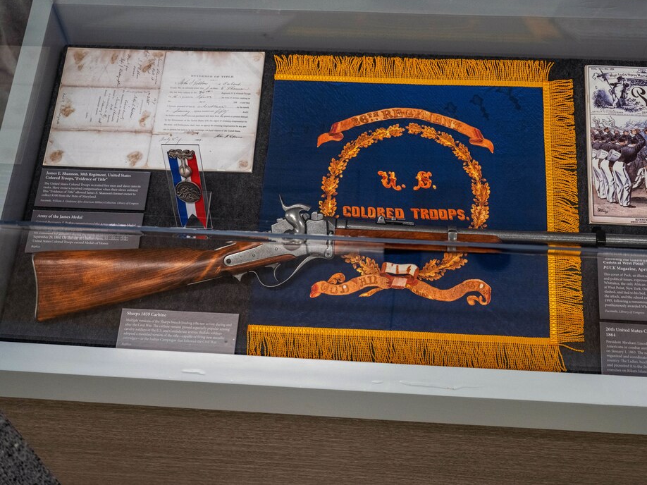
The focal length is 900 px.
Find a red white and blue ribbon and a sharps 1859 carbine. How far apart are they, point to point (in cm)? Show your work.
Red white and blue ribbon: at (196, 181), depth: about 141.0 cm
Sharps 1859 carbine: at (239, 259), depth: about 127.5 cm
Gap in the image plane: about 14.8 cm
Depth gap = 141.0 - 127.5 = 13.5 cm
Distance = sqrt(gap in the image plane^2 + depth gap^2) = sqrt(14.8^2 + 13.5^2) = 20.0 cm
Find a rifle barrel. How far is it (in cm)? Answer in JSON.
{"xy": [510, 237], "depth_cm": 137.8}
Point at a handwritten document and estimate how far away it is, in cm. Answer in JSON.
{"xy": [156, 108], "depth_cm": 151.4}
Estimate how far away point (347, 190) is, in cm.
145.7
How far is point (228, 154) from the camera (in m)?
1.473
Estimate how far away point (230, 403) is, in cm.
125.3
